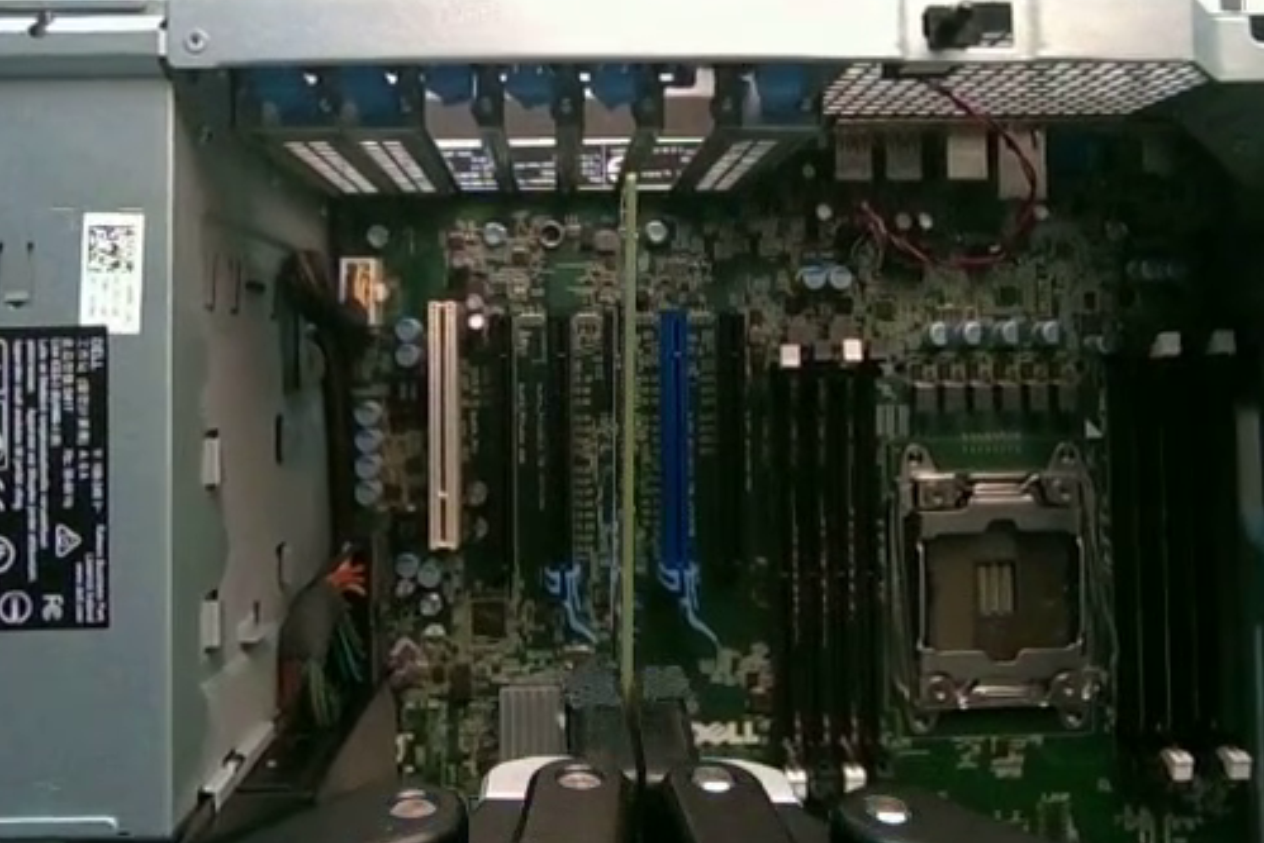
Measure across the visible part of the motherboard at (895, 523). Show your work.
Physical size ≈ 31.3 cm
Opposite edges: (363, 540), (1231, 513)
Size in pixels = √((1231 - 363)² + (540 - 513)²) = 868 px
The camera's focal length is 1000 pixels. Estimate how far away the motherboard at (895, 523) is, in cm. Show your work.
Distance = focal length · physical size / size in pixels = 1000 · 31.3 / 868 = 36.1 cm
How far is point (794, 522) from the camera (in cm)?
35.8
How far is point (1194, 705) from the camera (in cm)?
35.6
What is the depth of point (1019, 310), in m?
0.365
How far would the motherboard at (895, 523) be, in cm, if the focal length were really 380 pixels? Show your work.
Distance = focal length · physical size / size in pixels = 380 · 31.3 / 868 = 13.7 cm
